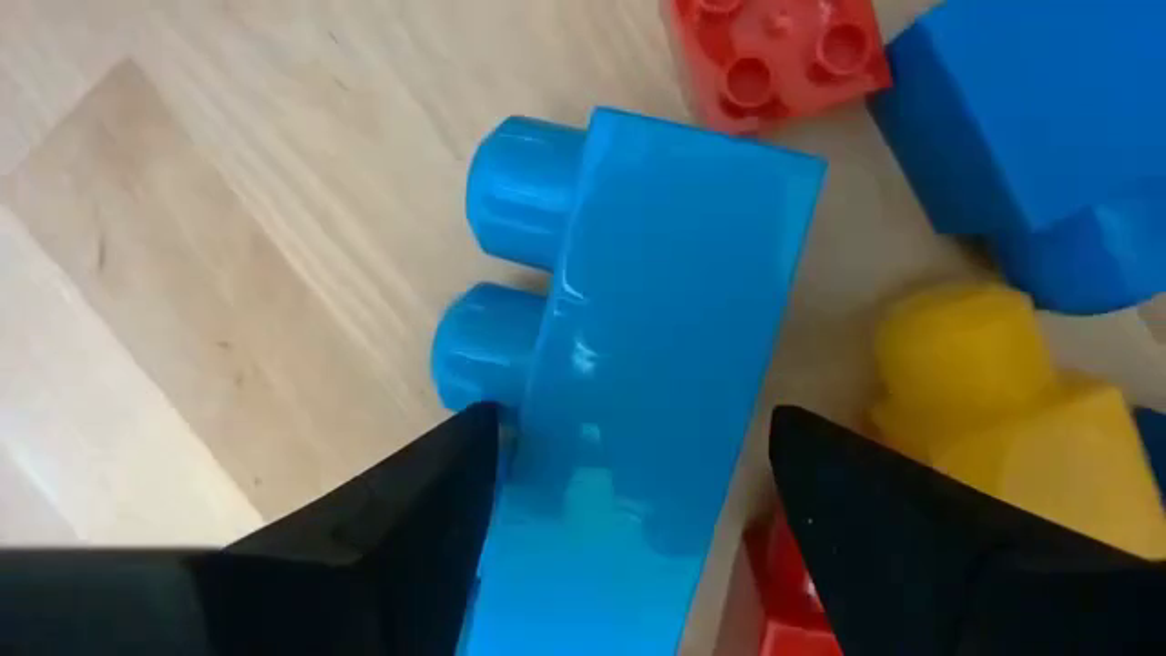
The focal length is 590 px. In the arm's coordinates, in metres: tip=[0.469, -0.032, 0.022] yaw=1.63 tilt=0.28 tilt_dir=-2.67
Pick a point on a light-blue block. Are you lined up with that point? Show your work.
Light-blue block: pixel (638, 347)
Going straight down, the gripper lands at: (642, 436)
Error right in the picture ~ 0.000 m
Error up in the picture ~ 0.018 m
Picture right, in the arm's axes = (cos(yaw), sin(yaw)) = (cos(1.63), sin(1.63)) = (-0.059, 0.998)
Picture up, in the arm's axes = (-sin(yaw), cos(yaw)) = (-0.998, -0.059)
Move = error right * picture right + error up * picture up = 0.000 * (-0.059, 0.998) + 0.018 * (-0.998, -0.059) = (-0.018, -0.001) m
Target = tip + move = (0.469, -0.032) + (-0.018, -0.001) = (0.451, -0.033) m
Distance to move = sqrt((-0.018)**2 + (-0.001)**2) = 0.018 m
Lined up (within 0.02 m)? 0.018 < 0.02, so yes
